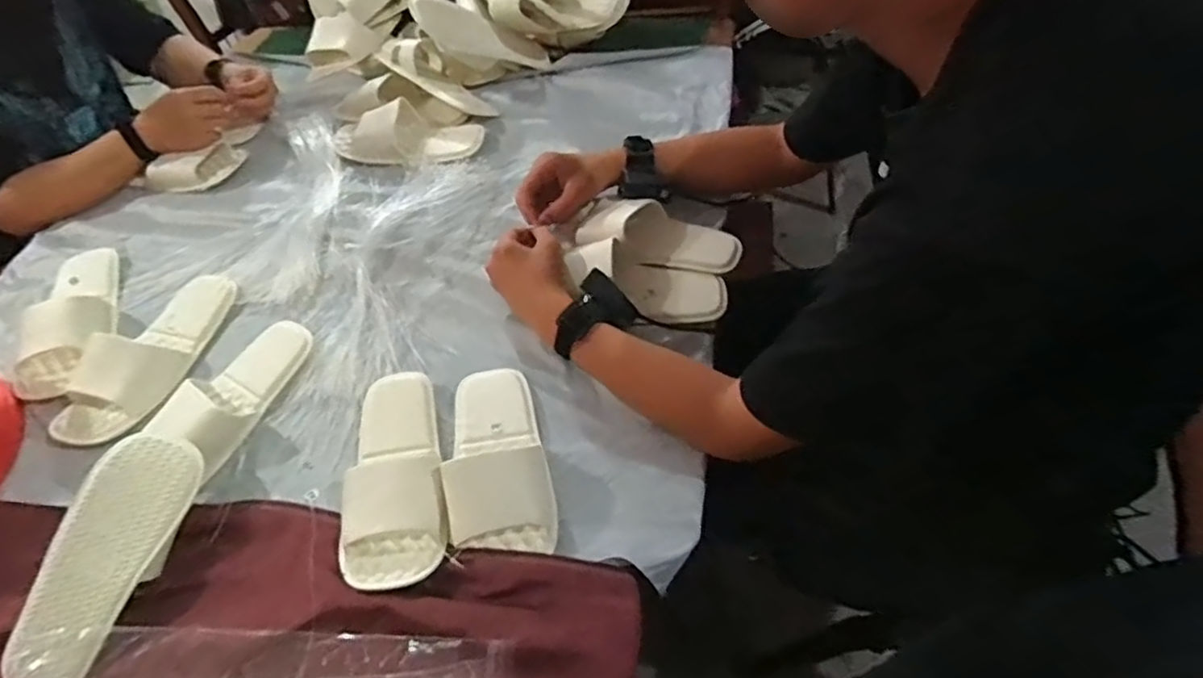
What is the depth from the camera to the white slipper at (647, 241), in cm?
77.8
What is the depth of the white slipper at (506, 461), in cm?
62.3
